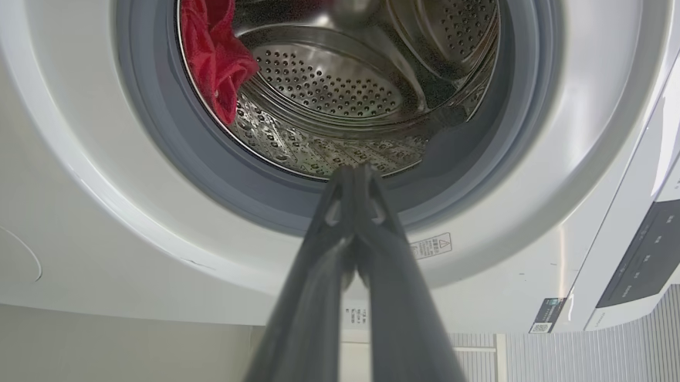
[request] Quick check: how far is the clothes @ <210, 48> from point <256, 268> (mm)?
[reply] 248 millimetres
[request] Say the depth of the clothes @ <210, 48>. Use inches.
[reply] 16.1 inches
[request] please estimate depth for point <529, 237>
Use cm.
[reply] 36.5 centimetres
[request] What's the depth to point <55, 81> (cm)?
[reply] 32.1 centimetres
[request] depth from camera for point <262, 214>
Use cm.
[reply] 39.4 centimetres
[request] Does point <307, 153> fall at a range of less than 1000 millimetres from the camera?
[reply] yes
